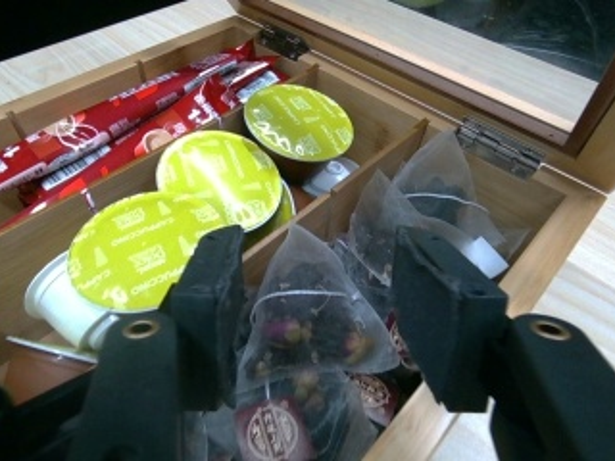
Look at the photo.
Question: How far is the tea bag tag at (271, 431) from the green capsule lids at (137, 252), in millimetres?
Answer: 69

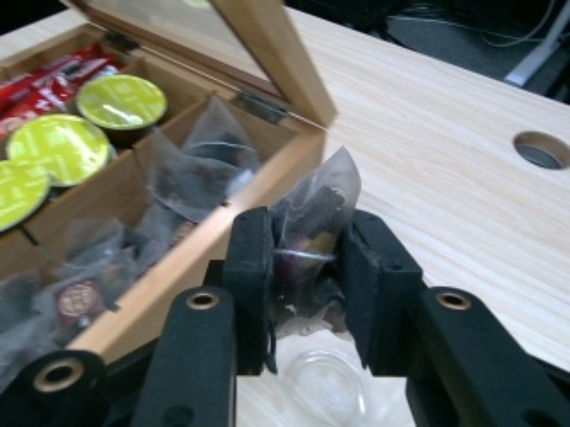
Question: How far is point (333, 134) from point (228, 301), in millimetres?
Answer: 295

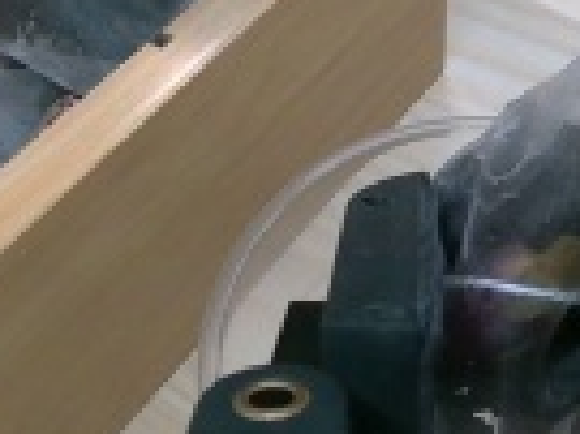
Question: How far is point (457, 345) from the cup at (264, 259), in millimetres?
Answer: 137

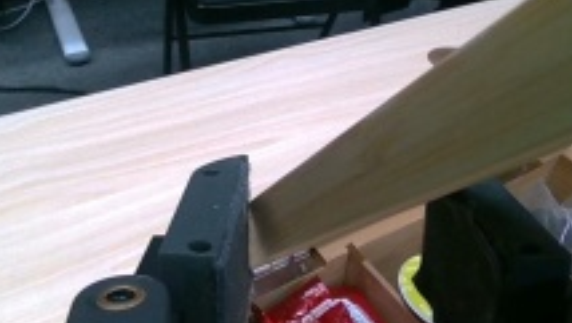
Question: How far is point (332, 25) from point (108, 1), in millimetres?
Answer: 817

